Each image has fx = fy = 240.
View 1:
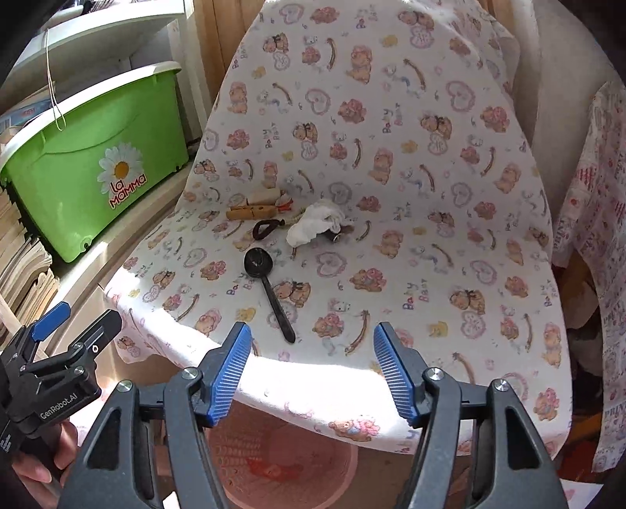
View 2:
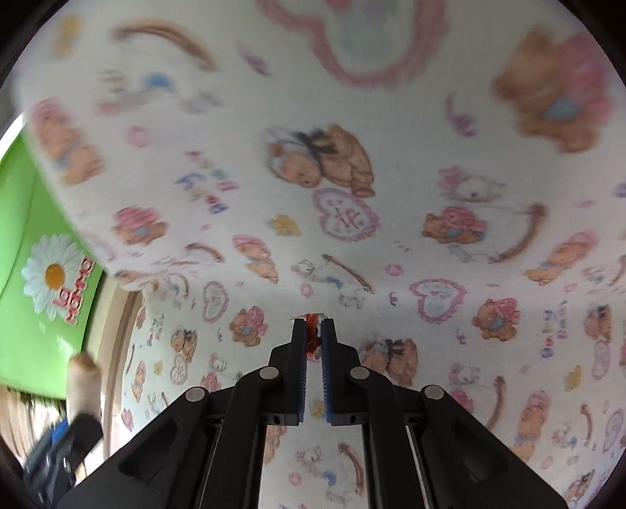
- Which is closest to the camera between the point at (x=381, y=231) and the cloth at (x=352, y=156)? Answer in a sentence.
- The closer one is the cloth at (x=352, y=156).
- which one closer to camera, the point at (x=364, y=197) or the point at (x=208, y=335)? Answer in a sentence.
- The nearer one is the point at (x=364, y=197).
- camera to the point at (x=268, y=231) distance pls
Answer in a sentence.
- The depth is 12.0cm.
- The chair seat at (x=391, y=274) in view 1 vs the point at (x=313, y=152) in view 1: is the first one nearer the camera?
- Yes.
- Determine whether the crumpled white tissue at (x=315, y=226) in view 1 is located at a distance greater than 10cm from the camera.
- Yes.
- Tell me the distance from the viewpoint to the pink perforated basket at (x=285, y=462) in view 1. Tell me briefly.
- 39.9cm.
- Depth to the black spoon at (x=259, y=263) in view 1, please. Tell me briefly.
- Somewhere near 24.5cm.
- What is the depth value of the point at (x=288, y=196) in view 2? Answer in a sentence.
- I'd say 9.0cm.
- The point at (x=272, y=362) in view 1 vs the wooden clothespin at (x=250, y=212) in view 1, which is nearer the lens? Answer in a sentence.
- The point at (x=272, y=362) in view 1 is nearer the lens.
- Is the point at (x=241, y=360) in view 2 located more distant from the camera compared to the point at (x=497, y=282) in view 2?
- Yes.
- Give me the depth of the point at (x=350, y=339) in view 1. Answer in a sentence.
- It's 18.3cm away.
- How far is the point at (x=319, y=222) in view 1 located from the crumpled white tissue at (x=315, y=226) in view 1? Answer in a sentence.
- My estimate is 0.6cm.
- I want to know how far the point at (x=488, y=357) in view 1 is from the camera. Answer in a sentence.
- It's about 14.7cm away.
